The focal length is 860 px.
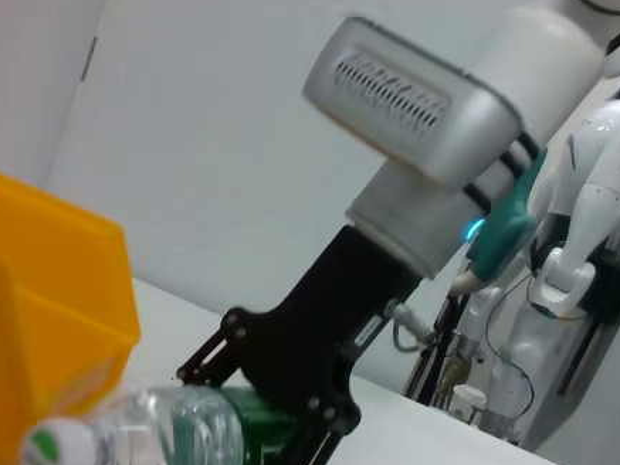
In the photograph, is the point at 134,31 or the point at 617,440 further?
the point at 617,440

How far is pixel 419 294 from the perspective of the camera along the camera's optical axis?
2.651 ft

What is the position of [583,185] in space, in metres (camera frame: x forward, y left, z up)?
(1.837, -0.561, 0.096)

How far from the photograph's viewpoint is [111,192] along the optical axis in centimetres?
83.6

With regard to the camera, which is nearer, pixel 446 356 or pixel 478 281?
pixel 478 281

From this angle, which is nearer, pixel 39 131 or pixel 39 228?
pixel 39 228

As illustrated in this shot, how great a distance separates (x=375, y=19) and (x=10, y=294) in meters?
0.493

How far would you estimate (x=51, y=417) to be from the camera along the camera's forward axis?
16.78 inches

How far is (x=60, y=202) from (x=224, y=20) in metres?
0.344

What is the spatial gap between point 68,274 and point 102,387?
0.237ft

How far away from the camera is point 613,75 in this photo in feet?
6.460

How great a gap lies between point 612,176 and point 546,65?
142.1 cm

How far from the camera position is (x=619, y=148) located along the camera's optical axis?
1772 mm

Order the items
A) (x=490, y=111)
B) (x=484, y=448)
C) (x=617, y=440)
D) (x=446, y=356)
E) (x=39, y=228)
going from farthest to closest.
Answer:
(x=446, y=356) → (x=617, y=440) → (x=484, y=448) → (x=39, y=228) → (x=490, y=111)

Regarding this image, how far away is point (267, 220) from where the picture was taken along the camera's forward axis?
81.8cm

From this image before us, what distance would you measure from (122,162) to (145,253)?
9.1 cm

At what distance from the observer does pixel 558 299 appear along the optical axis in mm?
1777

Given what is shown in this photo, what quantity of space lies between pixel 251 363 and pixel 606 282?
161.0 centimetres

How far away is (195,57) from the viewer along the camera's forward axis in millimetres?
808

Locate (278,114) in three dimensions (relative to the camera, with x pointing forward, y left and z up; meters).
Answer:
(0.804, 0.029, 0.110)

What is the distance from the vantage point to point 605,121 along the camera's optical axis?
1.855m

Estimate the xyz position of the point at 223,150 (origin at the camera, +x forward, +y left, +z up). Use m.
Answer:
(0.815, 0.082, 0.077)

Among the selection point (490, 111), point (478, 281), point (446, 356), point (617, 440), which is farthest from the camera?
point (446, 356)
